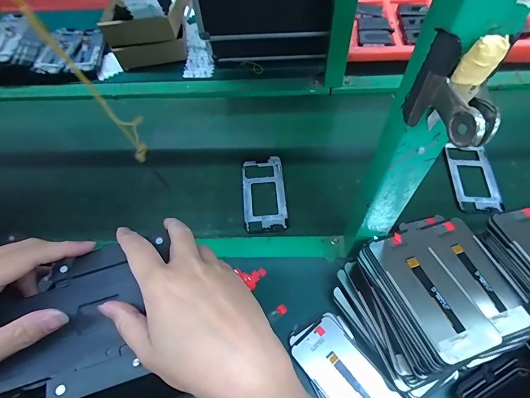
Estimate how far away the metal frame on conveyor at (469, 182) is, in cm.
58.0
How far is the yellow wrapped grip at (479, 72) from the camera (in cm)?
19.0
